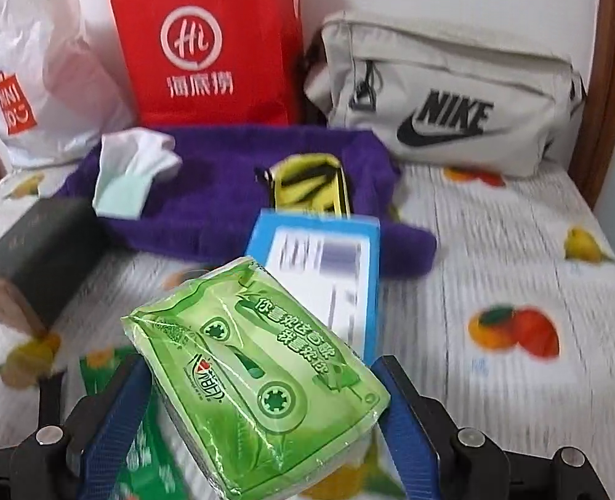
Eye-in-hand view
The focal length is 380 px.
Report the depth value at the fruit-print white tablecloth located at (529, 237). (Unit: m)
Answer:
Somewhere near 0.348 metres.
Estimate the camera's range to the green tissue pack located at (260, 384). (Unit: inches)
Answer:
Somewhere near 3.9 inches.
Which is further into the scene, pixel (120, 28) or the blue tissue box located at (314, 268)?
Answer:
Pixel (120, 28) is deeper.
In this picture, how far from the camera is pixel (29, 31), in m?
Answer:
Estimated at 0.335 metres.
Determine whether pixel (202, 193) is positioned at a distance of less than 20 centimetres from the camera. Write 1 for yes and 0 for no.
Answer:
0
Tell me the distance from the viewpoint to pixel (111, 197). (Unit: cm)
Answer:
Close to 36.1 centimetres.
